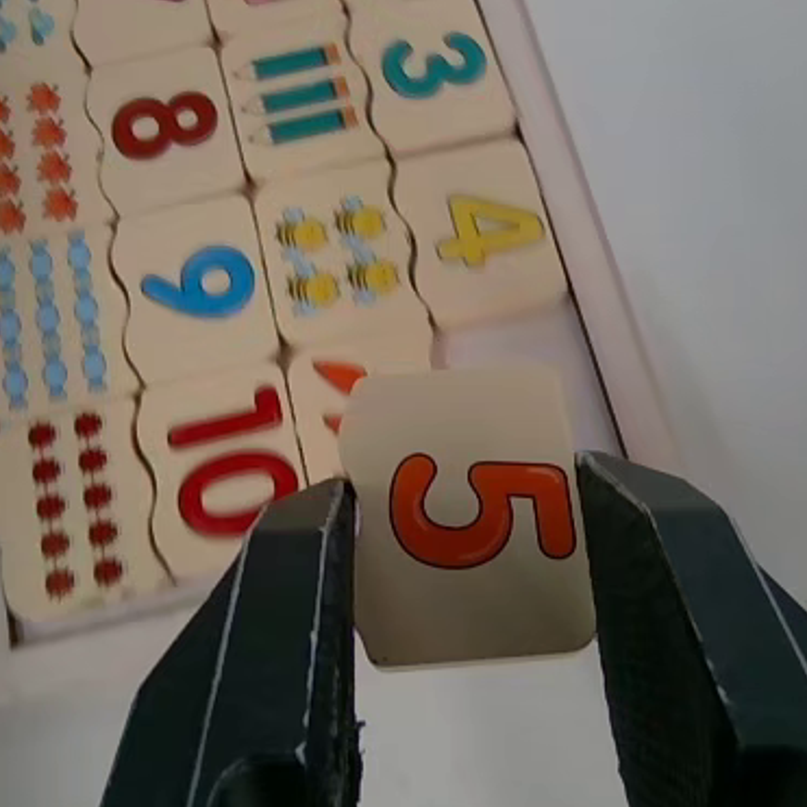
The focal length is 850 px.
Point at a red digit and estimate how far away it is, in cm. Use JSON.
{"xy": [436, 544], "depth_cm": 10.0}
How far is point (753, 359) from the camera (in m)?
0.158
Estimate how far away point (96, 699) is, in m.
0.147
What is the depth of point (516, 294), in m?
0.161
